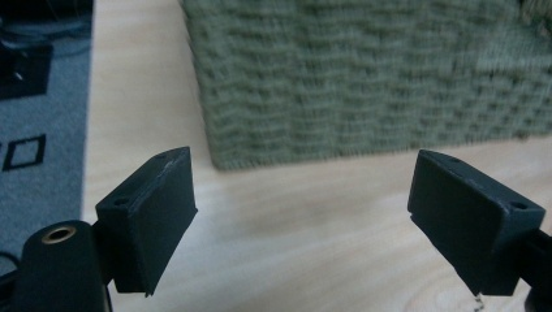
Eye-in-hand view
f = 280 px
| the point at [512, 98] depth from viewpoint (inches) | 7.2 |
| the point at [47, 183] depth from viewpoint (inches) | 32.1 |
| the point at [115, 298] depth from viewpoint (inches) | 5.0 |
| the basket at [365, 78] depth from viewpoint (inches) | 6.0 |
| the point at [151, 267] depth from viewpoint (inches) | 2.9 |
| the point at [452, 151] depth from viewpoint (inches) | 8.4 |
